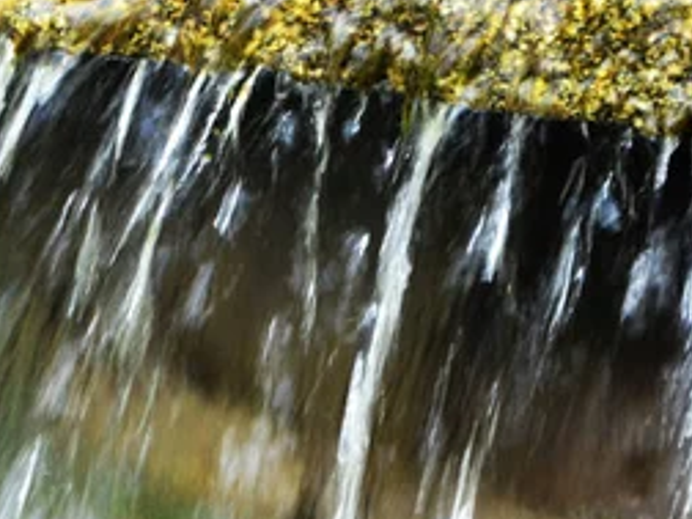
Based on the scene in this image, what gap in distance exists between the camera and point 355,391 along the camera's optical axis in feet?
14.3

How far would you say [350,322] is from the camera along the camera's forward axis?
4.43 metres

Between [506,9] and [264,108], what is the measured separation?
0.86 m

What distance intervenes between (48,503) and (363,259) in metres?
1.04

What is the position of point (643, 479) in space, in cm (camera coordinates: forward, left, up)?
(401, -67, -49)

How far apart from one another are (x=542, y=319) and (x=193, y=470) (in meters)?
0.96

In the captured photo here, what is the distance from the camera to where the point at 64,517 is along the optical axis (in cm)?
457

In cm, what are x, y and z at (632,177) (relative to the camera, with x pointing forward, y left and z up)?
(414, -66, 19)

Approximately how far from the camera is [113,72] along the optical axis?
15.2ft

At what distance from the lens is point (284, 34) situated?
13.6ft

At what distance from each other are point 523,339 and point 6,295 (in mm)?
1413

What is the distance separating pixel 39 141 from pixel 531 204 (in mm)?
1345

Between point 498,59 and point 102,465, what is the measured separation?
152cm

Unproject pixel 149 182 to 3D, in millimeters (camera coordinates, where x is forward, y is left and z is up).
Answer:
(4639, 510, 199)

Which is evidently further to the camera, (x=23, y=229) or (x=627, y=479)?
(x=23, y=229)

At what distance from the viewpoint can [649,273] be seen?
4.12 metres

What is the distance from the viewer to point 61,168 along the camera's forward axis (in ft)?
15.5

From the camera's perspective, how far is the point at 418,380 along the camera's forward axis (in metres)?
4.32

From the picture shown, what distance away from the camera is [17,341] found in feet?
15.4
